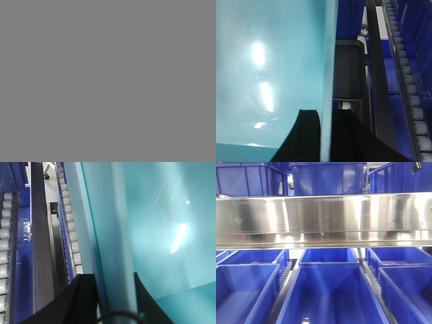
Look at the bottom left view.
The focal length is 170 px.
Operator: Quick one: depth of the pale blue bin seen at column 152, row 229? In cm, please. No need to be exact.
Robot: 22cm.
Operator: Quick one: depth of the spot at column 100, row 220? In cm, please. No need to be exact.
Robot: 9cm.
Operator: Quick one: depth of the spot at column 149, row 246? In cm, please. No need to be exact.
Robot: 22cm.
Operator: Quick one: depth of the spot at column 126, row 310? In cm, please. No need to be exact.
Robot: 8cm.
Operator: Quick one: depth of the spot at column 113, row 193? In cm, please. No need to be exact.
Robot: 7cm.
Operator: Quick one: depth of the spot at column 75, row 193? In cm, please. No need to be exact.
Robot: 12cm.
